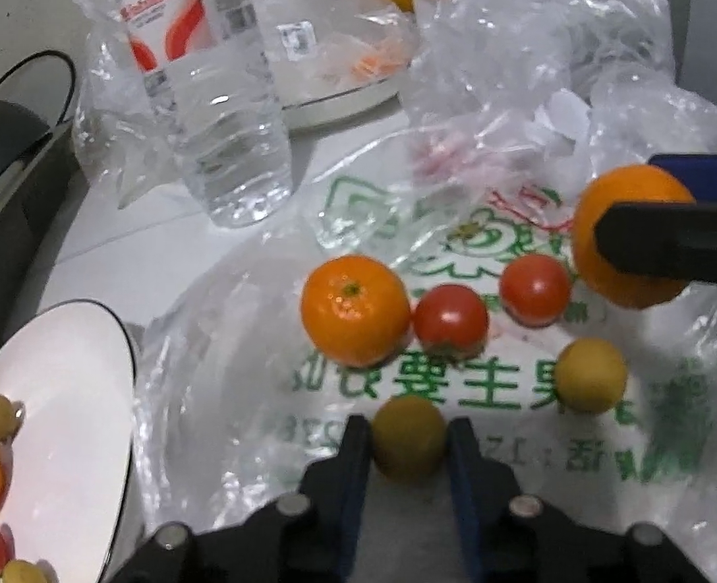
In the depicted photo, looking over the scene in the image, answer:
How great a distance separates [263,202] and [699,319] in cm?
23.5

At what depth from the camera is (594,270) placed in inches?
3.94

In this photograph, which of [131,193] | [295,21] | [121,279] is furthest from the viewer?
[131,193]

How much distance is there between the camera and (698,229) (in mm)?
63

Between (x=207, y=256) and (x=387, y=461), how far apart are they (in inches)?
6.58

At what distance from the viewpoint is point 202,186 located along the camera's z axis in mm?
218

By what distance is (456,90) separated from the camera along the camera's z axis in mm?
180

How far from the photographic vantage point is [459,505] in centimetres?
8.6

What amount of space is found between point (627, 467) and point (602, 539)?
5.9cm

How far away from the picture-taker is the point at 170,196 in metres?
0.294

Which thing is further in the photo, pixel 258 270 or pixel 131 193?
pixel 131 193

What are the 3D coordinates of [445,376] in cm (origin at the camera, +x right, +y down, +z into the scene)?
(3.1, 3.1, 14.2)

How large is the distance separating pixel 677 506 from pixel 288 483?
132mm

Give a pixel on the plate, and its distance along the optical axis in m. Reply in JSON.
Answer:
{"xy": [80, 405], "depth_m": 0.160}

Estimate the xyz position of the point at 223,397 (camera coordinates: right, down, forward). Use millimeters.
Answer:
(-45, 34, 125)

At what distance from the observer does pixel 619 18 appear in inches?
5.07

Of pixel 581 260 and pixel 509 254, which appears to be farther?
pixel 509 254

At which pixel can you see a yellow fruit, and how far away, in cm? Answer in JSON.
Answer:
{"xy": [410, 439], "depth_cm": 10.5}

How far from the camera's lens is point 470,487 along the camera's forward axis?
81 mm
